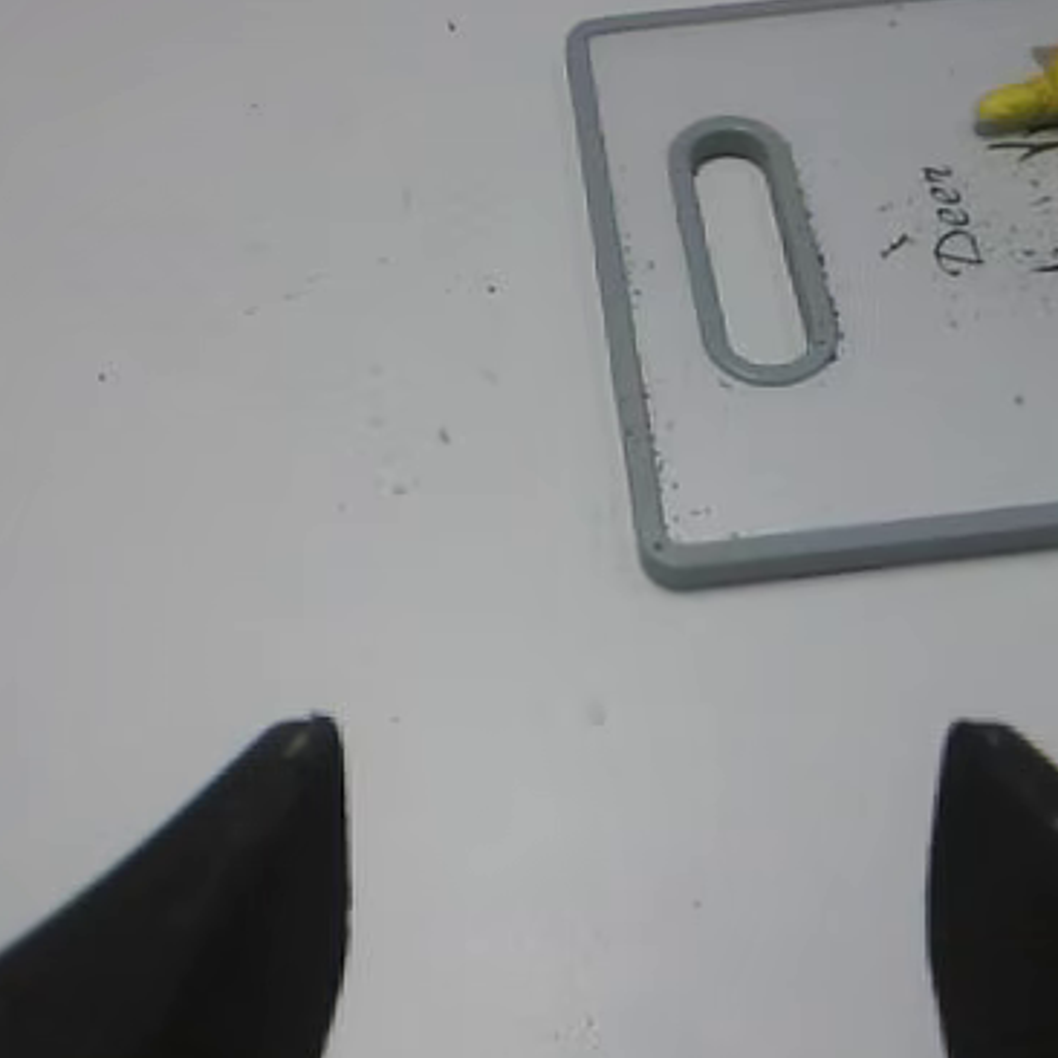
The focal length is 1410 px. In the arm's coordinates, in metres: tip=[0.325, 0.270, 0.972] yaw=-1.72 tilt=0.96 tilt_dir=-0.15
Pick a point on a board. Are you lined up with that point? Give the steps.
Board: at (663, 380)
Where the gripper would land if lowered vertically: below the picture
Offset right in the picture: about 0.012 m
Offset up in the picture: about 0.206 m
Picture right, in the arm's axes = (cos(yaw), sin(yaw)) = (cos(-1.72), sin(-1.72)) = (-0.149, -0.989)
Picture up, in the arm's axes = (-sin(yaw), cos(yaw)) = (0.989, -0.149)
Move = offset right * picture right + offset up * picture up = 0.012 * (-0.149, -0.989) + 0.206 * (0.989, -0.149) = (0.202, -0.043) m
Goal = tip + move = (0.325, 0.270) + (0.202, -0.043) = (0.527, 0.227) m
Length of the move = sqrt(0.202^2 + (-0.043)^2) = 0.207 m
Lined up (within 0.02 m)? 0.207 >= 0.02, so no
